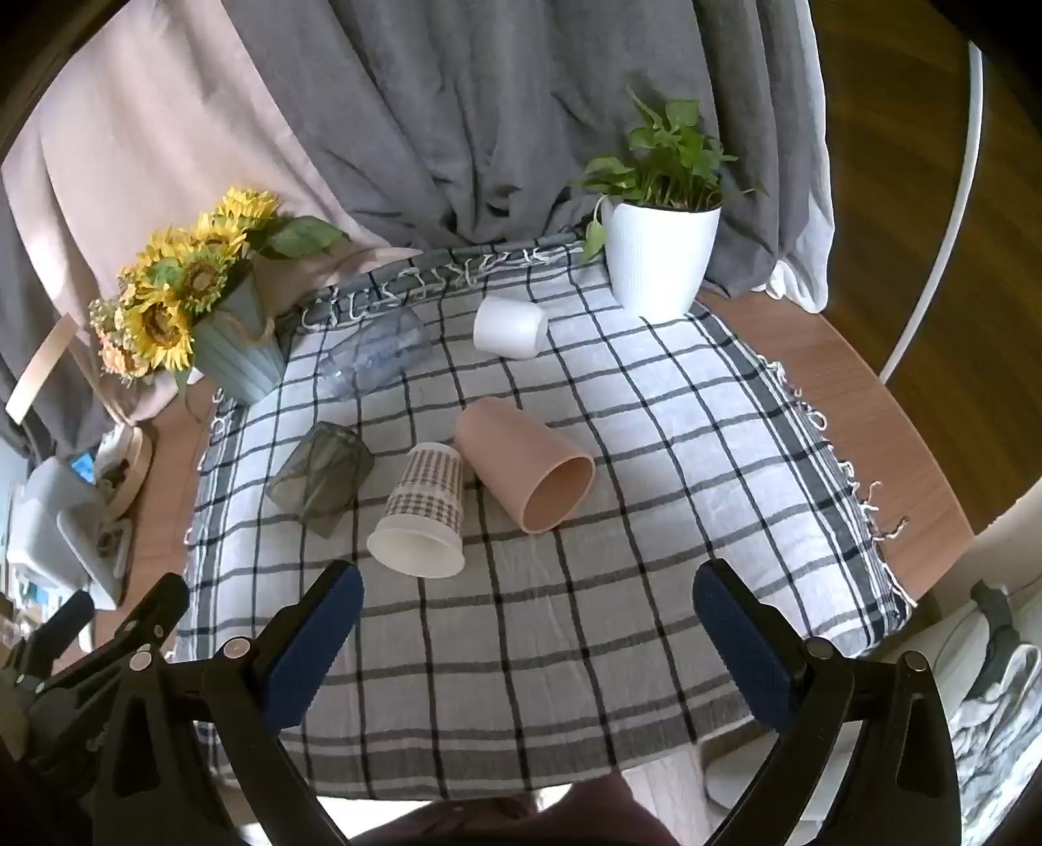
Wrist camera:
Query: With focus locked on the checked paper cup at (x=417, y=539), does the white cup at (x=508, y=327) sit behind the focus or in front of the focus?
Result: behind the focus
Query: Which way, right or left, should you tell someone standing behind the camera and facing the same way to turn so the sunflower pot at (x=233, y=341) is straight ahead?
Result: left
